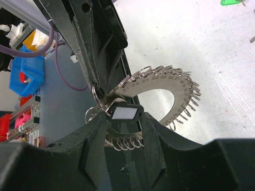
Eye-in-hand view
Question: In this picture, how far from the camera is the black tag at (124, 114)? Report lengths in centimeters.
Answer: 15.3 cm

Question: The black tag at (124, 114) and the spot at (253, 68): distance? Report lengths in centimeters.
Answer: 33.9 cm

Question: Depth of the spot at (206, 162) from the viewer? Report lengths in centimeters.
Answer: 3.8 cm

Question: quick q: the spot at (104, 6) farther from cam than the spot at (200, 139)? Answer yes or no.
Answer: no

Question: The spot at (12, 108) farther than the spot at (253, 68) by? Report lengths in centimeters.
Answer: 191.4 cm

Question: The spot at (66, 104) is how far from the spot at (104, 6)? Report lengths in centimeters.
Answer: 56.8 cm

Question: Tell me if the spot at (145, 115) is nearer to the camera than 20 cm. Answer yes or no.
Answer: yes

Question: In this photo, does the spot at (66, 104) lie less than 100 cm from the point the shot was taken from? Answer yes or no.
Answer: yes

